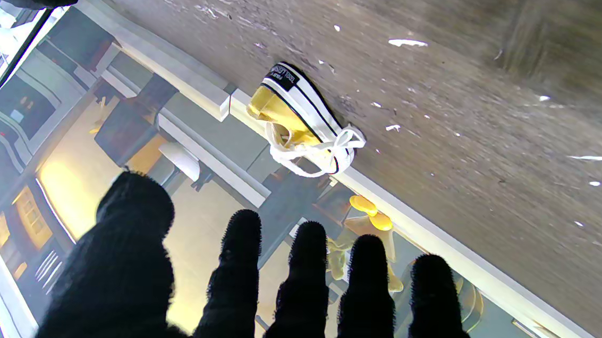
Determine whether the point at x=546, y=111 or the point at x=248, y=28 is closer to the camera.
=> the point at x=546, y=111
Next, the distance between the point at x=554, y=119 and the point at x=573, y=136. Measure in m.
=> 0.012 m
From this vantage point, how far off is the point at x=573, y=136? Measure in m.
=> 0.139 m
What's the distance from my viewpoint to the point at x=554, y=119? Measure in m.
=> 0.138 m
Please compute the straight-line distance between the point at x=133, y=28 and the point at x=43, y=303. Measure in m.
=> 0.765 m
Note to self: check how much farther the point at x=133, y=28 is from the camera than the point at x=410, y=124. Measure in m.
=> 0.573 m
How far is the point at x=43, y=303 from me, looking through this camera? Measure in m.
=> 0.678 m
